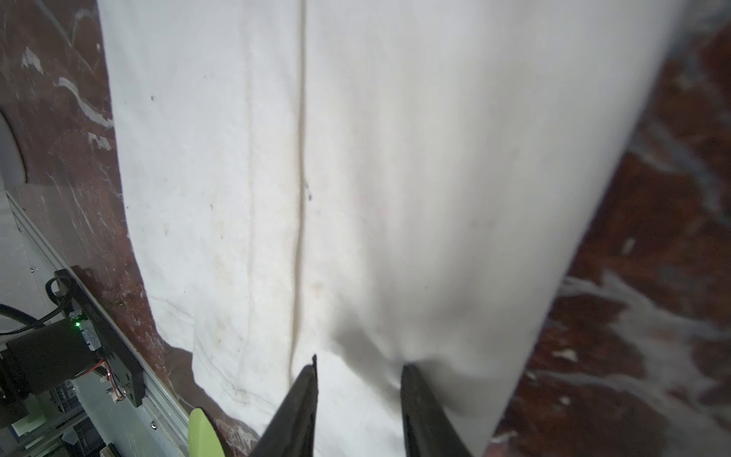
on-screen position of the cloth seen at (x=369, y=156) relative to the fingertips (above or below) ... above
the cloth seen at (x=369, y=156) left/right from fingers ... right by 0.5 cm
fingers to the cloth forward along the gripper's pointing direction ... 1.2 cm
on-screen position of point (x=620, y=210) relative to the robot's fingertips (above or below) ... above
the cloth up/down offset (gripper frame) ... up by 7.2 cm
